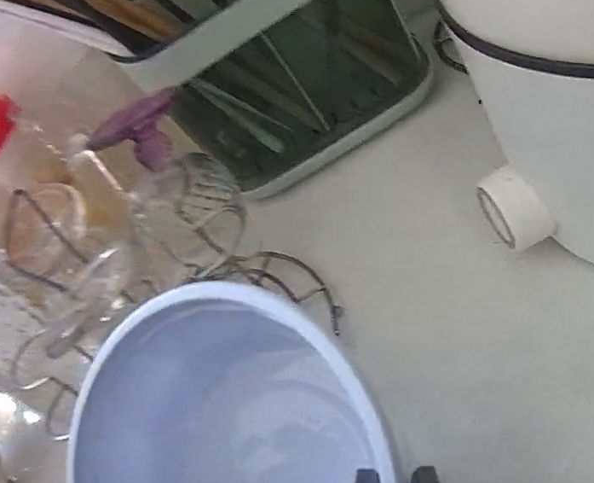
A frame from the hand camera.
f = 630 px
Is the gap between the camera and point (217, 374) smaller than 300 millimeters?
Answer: yes
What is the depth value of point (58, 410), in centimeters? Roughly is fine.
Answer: 40 centimeters
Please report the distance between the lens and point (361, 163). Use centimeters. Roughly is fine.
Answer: 41 centimeters
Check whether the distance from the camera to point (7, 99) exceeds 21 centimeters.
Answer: yes
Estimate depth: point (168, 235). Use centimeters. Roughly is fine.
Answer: 32 centimeters
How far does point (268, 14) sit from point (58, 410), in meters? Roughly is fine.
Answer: 0.29 meters
